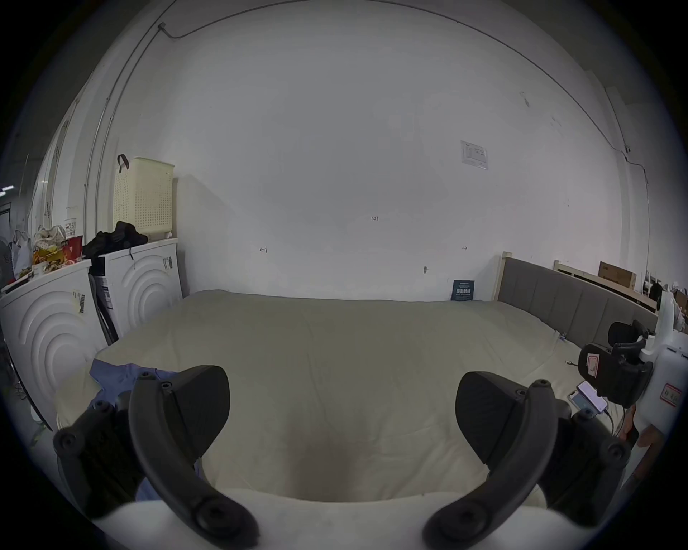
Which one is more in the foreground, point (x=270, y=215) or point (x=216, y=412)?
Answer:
point (x=216, y=412)
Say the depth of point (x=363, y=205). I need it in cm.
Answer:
109.1 cm
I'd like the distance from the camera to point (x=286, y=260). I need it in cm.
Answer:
115.6 cm
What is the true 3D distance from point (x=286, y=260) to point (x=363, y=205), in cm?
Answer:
54.0 cm
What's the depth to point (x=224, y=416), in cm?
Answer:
7.0 cm
